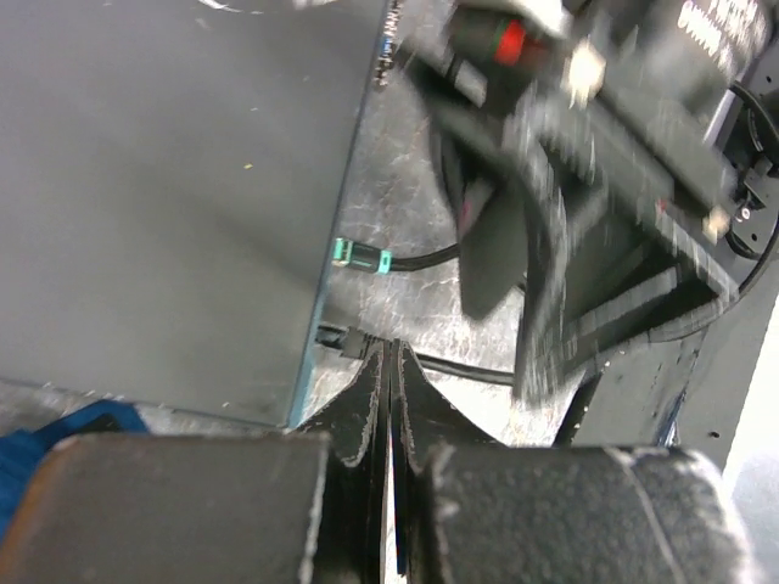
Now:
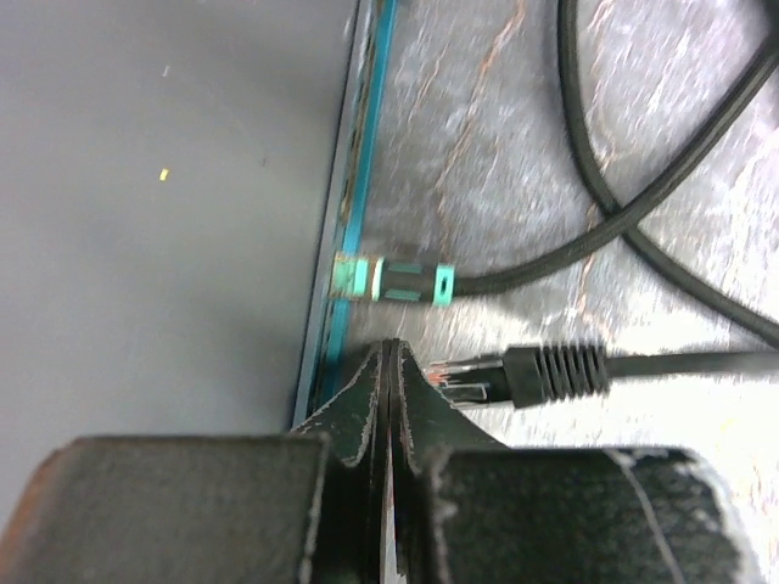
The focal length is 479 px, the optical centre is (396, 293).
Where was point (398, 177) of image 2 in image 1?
[363, 187]
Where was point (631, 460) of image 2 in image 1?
on the gripper
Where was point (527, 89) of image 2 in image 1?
[437, 152]
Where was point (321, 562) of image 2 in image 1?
on the gripper
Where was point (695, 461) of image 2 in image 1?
on the gripper
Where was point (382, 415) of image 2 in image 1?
on the gripper
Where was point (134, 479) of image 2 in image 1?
on the gripper
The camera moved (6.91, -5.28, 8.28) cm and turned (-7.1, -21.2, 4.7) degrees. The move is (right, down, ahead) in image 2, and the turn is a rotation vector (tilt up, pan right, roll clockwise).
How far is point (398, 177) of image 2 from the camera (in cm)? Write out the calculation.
Same point in image 1: (363, 187)
Lens distortion: small
Corrected for the turn = (363, 187) rotated by (7.1, 21.2, -4.7) degrees = (535, 112)
Parallax in x = 535 - 398 = 137 px
Pixels from centre = 535 - 396 = 139 px
Depth = (focal length * move right - pixels from centre * move ahead) / parallax = (479 * 6.91 - 139 * 8.28) / 137 = (3309.89 - 1150.92) / 137 = 2158.97 / 137 = 15.8 cm
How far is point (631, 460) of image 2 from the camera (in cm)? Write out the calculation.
Same point in image 1: it moves with the camera, so can't triangulate
Depth by eye: about 3.3 cm
